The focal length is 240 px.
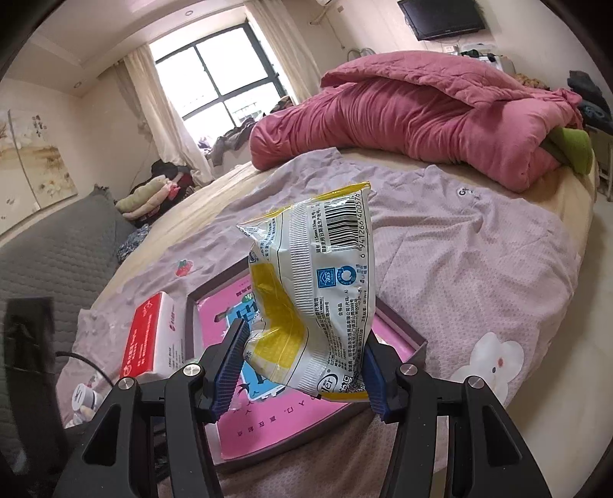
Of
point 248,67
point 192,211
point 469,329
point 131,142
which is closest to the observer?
point 469,329

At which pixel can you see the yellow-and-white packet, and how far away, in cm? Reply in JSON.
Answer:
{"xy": [314, 290], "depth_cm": 9.5}

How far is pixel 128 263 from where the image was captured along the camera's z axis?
1.010m

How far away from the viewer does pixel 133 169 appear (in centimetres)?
211.2

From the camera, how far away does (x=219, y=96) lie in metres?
2.759

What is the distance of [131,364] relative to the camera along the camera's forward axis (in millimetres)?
202

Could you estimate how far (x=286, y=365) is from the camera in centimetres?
10.0

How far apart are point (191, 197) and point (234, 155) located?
1.376 m

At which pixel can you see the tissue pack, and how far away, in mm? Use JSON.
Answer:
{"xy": [152, 336], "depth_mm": 235}

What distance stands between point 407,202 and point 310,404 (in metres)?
0.328

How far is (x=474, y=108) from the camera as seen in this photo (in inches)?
10.69

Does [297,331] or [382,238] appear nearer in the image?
[297,331]

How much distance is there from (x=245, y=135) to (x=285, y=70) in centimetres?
103.4

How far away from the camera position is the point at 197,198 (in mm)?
1410

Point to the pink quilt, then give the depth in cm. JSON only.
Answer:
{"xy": [413, 114], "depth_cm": 42.3}

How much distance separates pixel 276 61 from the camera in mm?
2220

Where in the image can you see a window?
(218, 80)

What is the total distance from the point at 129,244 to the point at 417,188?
1.623 m

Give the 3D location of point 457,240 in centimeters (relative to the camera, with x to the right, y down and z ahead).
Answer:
(19.3, -2.7, 24.8)

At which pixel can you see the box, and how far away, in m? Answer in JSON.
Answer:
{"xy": [405, 333], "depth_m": 0.193}

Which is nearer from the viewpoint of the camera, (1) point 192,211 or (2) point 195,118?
(1) point 192,211

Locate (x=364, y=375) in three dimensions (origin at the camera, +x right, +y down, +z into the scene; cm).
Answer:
(2.6, 4.8, 8.9)
